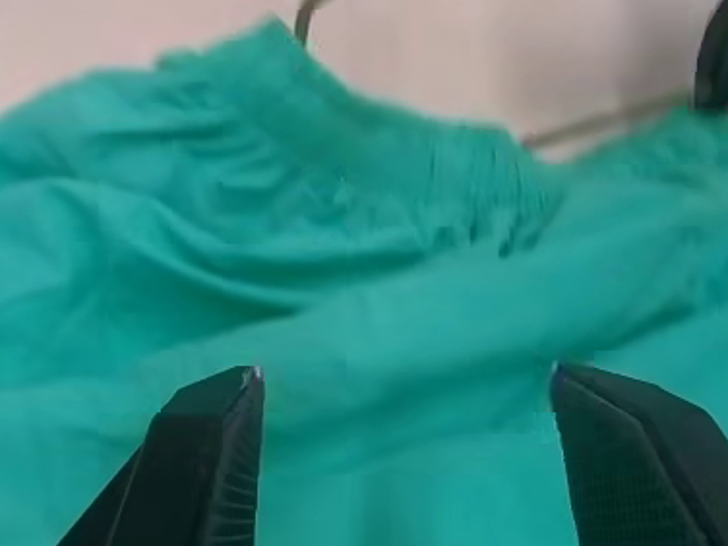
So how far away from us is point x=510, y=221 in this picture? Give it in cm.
23.1 centimeters.

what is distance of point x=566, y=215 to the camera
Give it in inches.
9.1 inches.

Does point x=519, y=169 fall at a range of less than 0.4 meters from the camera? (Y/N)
Y.

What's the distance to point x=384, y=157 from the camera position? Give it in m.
0.255 meters.

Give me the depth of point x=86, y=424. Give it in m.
0.169 meters.

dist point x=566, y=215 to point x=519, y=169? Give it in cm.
2.5 centimeters.

